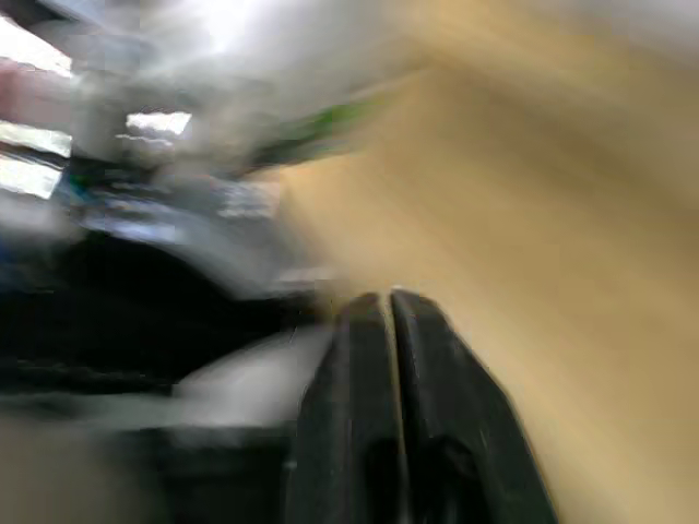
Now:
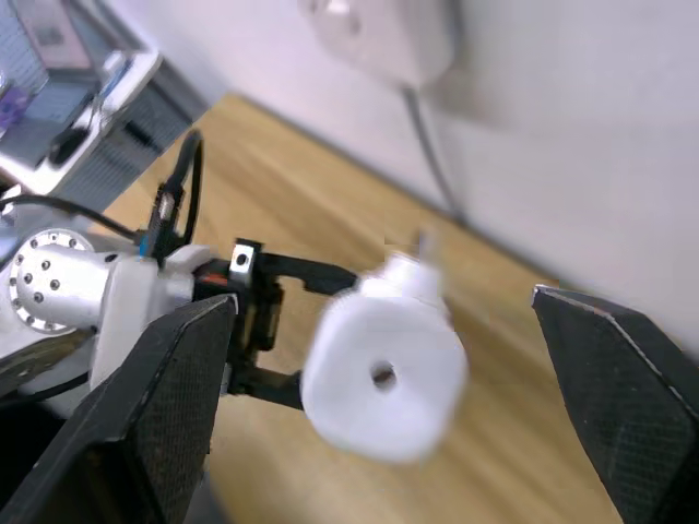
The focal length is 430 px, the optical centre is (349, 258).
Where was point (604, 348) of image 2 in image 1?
on the gripper
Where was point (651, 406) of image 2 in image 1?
on the gripper
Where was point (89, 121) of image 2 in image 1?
out of view
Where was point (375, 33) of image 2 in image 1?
out of view
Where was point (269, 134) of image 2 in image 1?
out of view
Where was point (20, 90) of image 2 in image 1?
out of view
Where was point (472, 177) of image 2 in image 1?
out of view
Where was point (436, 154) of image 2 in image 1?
out of view
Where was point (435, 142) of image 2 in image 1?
out of view
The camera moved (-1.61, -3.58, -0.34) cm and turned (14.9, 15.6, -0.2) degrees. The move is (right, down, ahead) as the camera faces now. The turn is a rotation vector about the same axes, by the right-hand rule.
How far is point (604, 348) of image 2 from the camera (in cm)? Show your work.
Match in image 1: it moves with the camera, so can't triangulate
Depth by eye ≈ 7.5 cm
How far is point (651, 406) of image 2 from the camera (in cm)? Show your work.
Match in image 1: it moves with the camera, so can't triangulate
Depth by eye ≈ 6.5 cm
